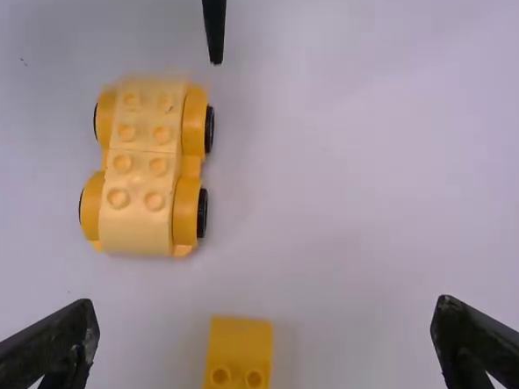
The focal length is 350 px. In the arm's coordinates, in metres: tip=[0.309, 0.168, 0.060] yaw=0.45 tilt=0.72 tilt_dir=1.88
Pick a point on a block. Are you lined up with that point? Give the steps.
Block: at (237, 354)
Spot straight below the gripper: (245, 300)
Offset right in the image ≈ -0.005 m
Offset up in the image ≈ -0.023 m
Image right, in the arm's axes = (cos(yaw), sin(yaw)) = (cos(0.45), sin(0.45)) = (0.900, 0.435)
Image up, in the arm's axes = (-sin(yaw), cos(yaw)) = (-0.435, 0.900)
Move = offset right · image right + offset up · image up = -0.005 · (0.900, 0.435) + (-0.023) · (-0.435, 0.900) = (0.006, -0.023) m
Goal = tip + move = (0.309, 0.168) + (0.006, -0.023) = (0.315, 0.145) m
Distance to move = √(0.006² + (-0.023)²) = 0.024 m
Lined up (within 0.02 m)? 0.024 ≥ 0.02, so no
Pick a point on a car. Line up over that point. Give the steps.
Car: at (140, 164)
Spot straight below the gripper: (245, 300)
Offset right in the image ≈ -0.052 m
Offset up in the image ≈ 0.063 m
Image right, in the arm's axes = (cos(yaw), sin(yaw)) = (cos(0.45), sin(0.45)) = (0.900, 0.435)
Image up, in the arm's axes = (-sin(yaw), cos(yaw)) = (-0.435, 0.900)
Move = offset right · image right + offset up · image up = -0.052 · (0.900, 0.435) + 0.063 · (-0.435, 0.900) = (-0.074, 0.034) m
Goal = tip + move = (0.309, 0.168) + (-0.074, 0.034) = (0.235, 0.202) m
Distance to move = √((-0.074)² + 0.034²) = 0.081 m
Already lined up (within 0.02 m)? 0.081 ≥ 0.02, so no
